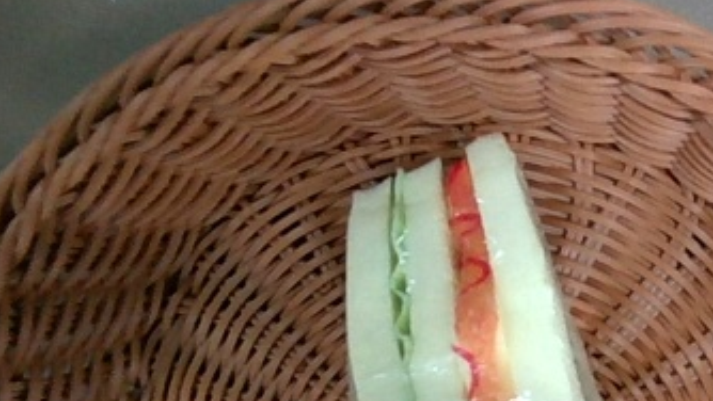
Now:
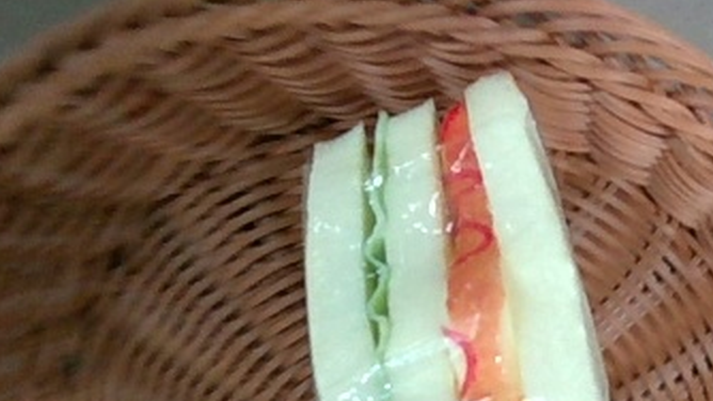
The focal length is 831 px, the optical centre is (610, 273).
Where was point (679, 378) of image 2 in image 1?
out of view
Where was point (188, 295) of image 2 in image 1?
[246, 312]
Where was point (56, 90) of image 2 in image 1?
[120, 128]
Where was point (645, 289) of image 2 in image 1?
[679, 265]
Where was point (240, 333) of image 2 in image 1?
[298, 344]
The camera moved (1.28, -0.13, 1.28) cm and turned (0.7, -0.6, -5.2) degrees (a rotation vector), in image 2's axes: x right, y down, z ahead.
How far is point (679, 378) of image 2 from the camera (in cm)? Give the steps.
In image 1: out of view, so can't triangulate
Estimated depth ≈ 23.9 cm
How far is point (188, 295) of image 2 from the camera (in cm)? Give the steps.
In image 1: (246, 312)
Lens distortion: small
Without the rotation = (246, 312) rotated by (-0.7, 0.6, 5.2) degrees = (254, 289)
Parallax in x = 254 - 188 = 66 px
Pixels from centre = 254 - 610 = -356 px
Depth = (focal length × move right - pixels from centre × move ahead) / parallax = (831 × 1.28 - (-356) × 1.28) / 66 = (1063.68 - (-455.68)) / 66 = 1519.36 / 66 = 23.0 cm
